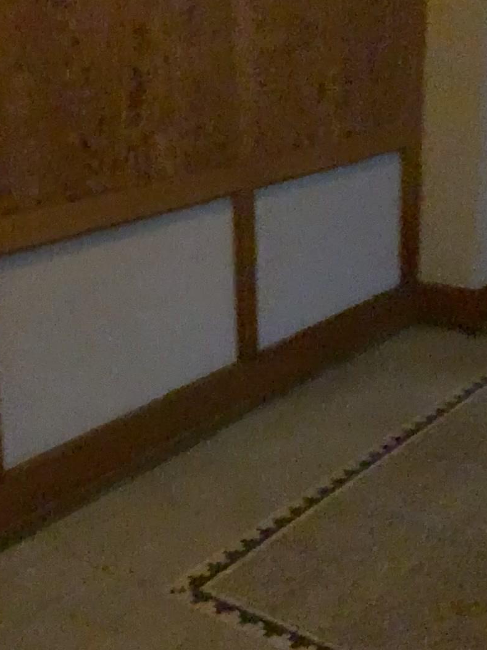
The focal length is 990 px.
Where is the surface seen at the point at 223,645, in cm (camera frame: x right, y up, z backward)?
(-5, -79, -249)

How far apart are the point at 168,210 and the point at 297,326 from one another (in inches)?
38.2

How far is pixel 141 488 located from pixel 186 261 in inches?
31.3

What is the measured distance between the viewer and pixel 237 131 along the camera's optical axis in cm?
353

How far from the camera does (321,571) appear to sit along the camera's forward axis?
2.80 metres

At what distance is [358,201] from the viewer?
4.31m

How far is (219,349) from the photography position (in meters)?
3.69

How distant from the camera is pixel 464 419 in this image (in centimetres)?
379

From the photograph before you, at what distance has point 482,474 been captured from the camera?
335 cm

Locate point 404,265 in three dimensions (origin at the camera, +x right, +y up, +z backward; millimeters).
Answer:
(769, 283, -4756)

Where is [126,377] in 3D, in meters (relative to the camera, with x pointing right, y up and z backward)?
(-0.39, -0.17, -3.32)

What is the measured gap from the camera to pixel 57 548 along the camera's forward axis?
9.60ft

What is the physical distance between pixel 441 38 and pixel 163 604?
9.51 feet

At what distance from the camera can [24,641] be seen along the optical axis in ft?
8.24

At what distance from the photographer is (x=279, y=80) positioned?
367 cm
